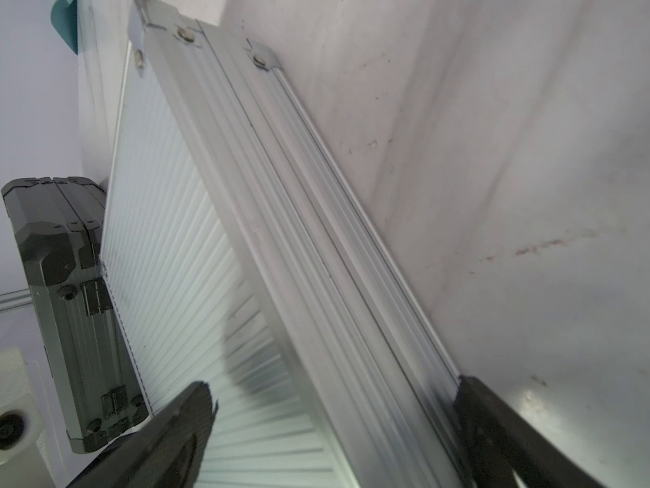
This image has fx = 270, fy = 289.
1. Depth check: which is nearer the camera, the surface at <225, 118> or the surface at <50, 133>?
The surface at <225, 118>
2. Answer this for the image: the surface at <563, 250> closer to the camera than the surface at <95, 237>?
Yes
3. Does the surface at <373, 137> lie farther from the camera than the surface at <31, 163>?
No
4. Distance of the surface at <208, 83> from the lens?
About 10.4 centimetres
